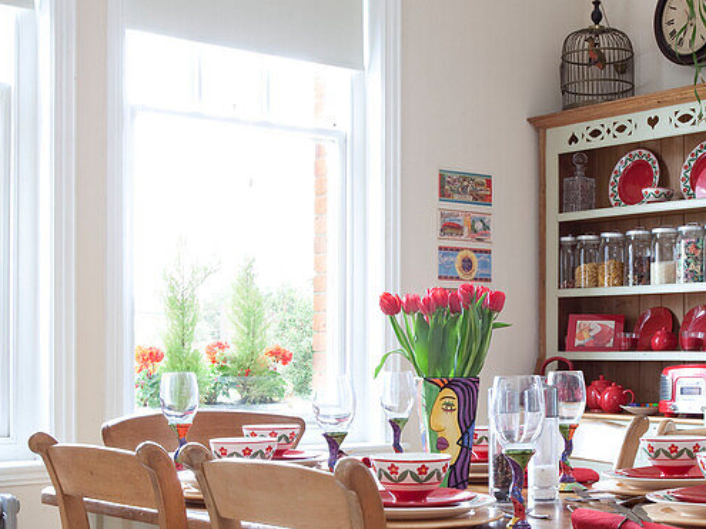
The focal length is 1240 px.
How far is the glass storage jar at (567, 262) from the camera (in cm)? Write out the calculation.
Edge pixels: (568, 235), (566, 288)
Actual size ≈ 21.7 cm
Apparent size = √((568 − 566)² + (288 − 235)²) = 53 px
Depth = focal length × actual size ÷ apparent size = 1240 × 21.7 ÷ 53 = 507.7 cm
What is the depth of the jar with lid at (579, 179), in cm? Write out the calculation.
Edge pixels: (578, 152), (578, 211)
Actual size ≈ 23.9 cm
Apparent size = 211 − 152 = 59 px
Depth = focal length × actual size ÷ apparent size = 1240 × 23.9 ÷ 59 = 502.3 cm
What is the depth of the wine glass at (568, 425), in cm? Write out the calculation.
Edge pixels: (565, 370), (578, 493)
Actual size ≈ 20.8 cm
Apparent size = √((578 − 565)² + (493 − 370)²) = 124 px
Depth = focal length × actual size ÷ apparent size = 1240 × 20.8 ÷ 124 = 208.0 cm
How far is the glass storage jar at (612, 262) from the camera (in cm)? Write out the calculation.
Edge pixels: (612, 231), (612, 286)
Actual size ≈ 21.7 cm
Apparent size = 286 − 231 = 55 px
Depth = focal length × actual size ÷ apparent size = 1240 × 21.7 ÷ 55 = 489.2 cm
